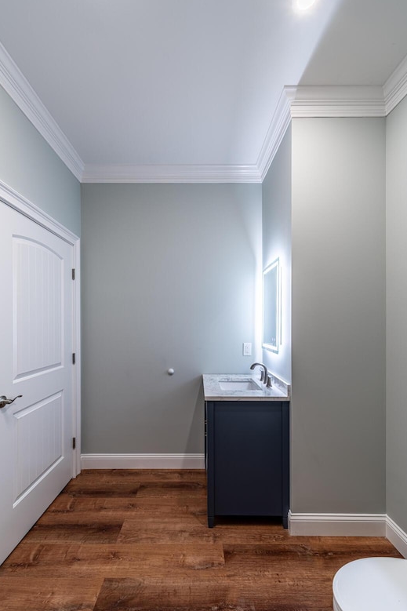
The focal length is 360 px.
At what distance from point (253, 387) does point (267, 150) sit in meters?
1.84

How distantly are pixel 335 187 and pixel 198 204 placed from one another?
132 cm

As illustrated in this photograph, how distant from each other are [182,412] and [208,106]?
2.37 metres

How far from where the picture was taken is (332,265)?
2.19 metres

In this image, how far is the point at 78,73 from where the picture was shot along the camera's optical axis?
1.96m

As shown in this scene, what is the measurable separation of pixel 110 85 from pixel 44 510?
2737 mm

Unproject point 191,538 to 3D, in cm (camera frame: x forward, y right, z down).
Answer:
(211, -7, 139)

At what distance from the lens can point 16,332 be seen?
2.01 m

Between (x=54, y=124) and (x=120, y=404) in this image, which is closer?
(x=54, y=124)

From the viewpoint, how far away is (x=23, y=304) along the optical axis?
6.91 feet

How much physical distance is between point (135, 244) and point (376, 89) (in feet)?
6.67

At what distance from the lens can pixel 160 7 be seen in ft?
5.15

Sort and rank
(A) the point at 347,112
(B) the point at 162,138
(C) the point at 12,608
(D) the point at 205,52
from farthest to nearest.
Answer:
(B) the point at 162,138
(A) the point at 347,112
(D) the point at 205,52
(C) the point at 12,608

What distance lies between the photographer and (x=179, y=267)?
3159 millimetres

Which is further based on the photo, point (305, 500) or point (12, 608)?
point (305, 500)

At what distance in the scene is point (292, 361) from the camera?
218 cm

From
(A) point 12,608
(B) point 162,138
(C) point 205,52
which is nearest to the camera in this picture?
(A) point 12,608

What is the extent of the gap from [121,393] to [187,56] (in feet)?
8.17

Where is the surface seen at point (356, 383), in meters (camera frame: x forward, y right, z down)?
(2.17, 0.92, 0.48)

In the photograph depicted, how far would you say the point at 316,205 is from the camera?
2.19 meters

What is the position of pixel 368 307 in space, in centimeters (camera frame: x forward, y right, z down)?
(218, 99, 2)

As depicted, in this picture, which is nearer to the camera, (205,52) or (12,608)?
(12,608)

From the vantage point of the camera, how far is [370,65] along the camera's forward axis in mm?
1965
